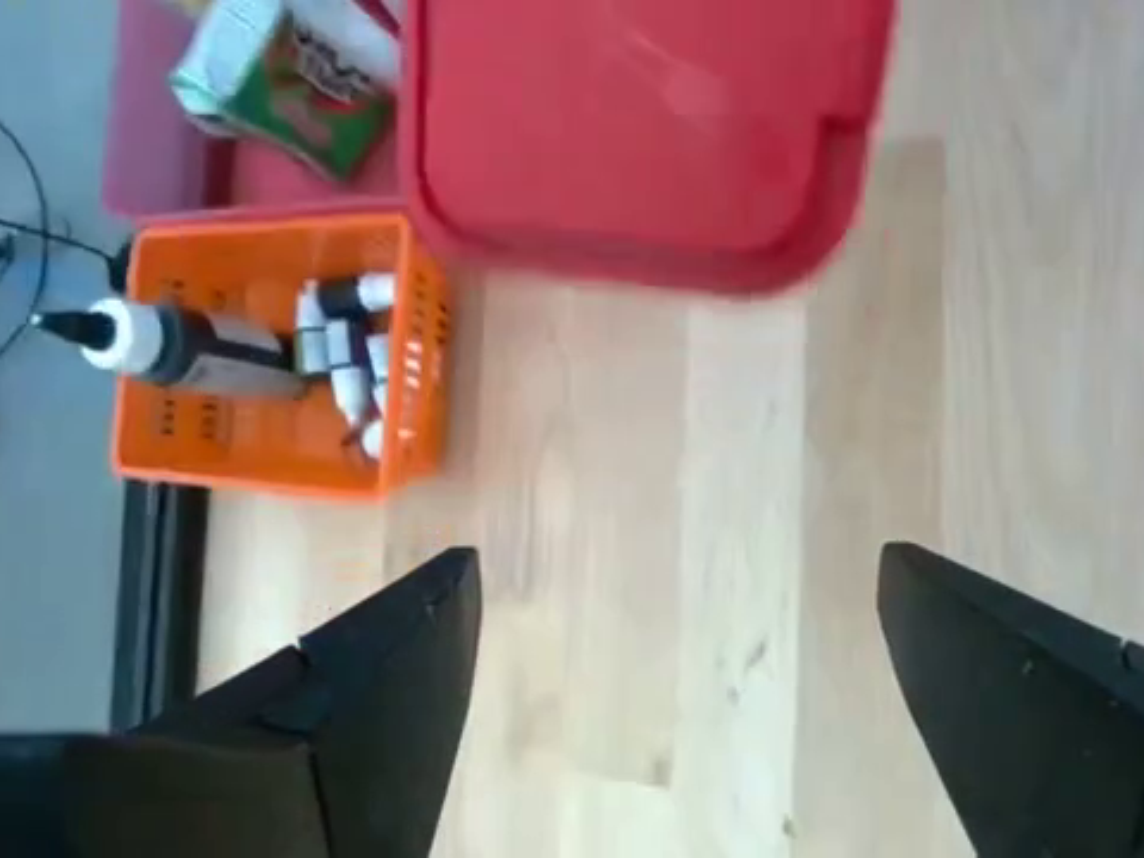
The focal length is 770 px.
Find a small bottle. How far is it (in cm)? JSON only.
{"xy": [177, 346], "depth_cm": 30.5}
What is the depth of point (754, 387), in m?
0.297
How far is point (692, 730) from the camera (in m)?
0.297
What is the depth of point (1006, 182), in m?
0.269
